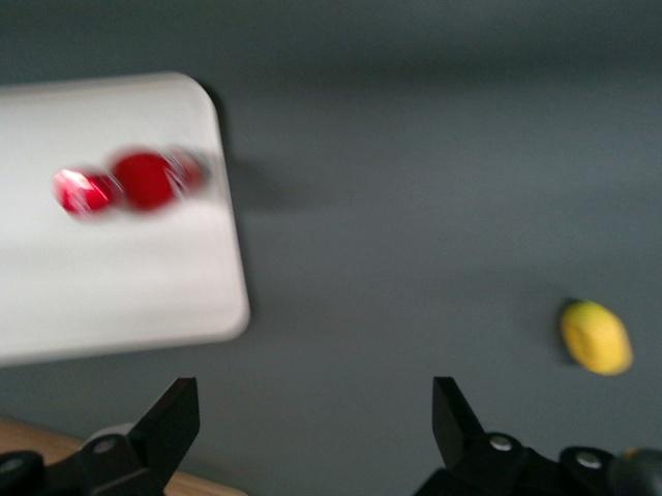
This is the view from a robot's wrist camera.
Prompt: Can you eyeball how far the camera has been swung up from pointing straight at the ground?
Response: 14 deg

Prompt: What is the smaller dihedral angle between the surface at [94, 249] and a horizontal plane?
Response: 0 deg

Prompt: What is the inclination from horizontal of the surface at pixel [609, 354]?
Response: 10 deg

